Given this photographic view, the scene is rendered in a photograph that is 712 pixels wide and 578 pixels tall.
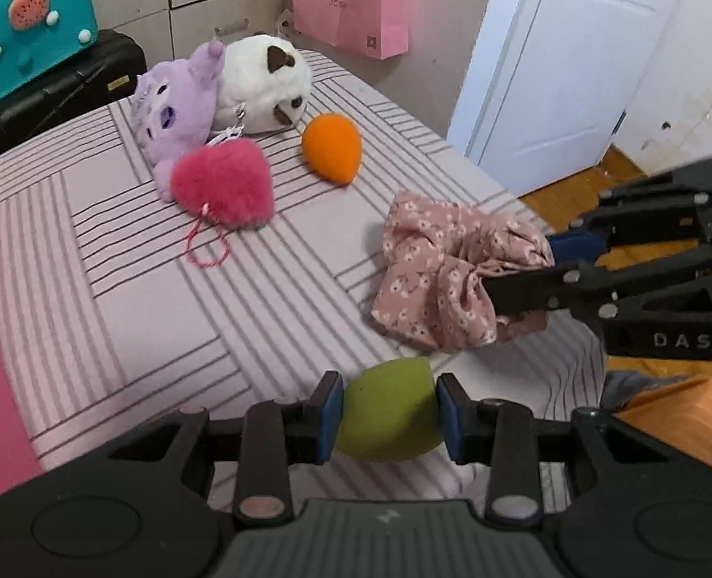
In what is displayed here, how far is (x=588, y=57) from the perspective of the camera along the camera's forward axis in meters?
0.875

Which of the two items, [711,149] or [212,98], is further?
[711,149]

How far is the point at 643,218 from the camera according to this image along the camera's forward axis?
0.163 meters

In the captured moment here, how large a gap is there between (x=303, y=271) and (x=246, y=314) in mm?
42

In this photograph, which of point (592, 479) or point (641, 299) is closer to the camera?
point (592, 479)

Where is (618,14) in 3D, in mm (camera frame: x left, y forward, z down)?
(-662, 786, -713)

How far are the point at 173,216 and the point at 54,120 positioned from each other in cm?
62.7

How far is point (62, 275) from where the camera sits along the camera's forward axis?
0.716ft

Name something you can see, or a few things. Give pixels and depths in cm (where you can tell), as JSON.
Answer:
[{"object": "striped bed", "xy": [151, 284], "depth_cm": 22.5}, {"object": "green egg-shaped sponge", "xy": [388, 414], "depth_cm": 14.8}, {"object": "black case", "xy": [70, 85], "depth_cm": 59.4}, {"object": "white door", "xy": [573, 48], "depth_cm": 81.3}, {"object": "orange sponge", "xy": [332, 149], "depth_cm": 26.9}, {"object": "teal handbag", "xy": [15, 39]}]

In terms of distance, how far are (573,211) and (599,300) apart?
52.53 inches

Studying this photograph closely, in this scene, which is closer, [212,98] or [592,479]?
[592,479]

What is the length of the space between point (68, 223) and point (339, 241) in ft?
0.611

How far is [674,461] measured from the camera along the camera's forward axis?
0.059 metres

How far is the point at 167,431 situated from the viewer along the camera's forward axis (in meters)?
0.087

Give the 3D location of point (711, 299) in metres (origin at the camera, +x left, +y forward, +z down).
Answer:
(-0.113, 0.103, 0.004)

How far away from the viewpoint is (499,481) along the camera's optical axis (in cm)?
6.7

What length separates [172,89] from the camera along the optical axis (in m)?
0.239

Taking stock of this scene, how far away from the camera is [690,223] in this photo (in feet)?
0.494
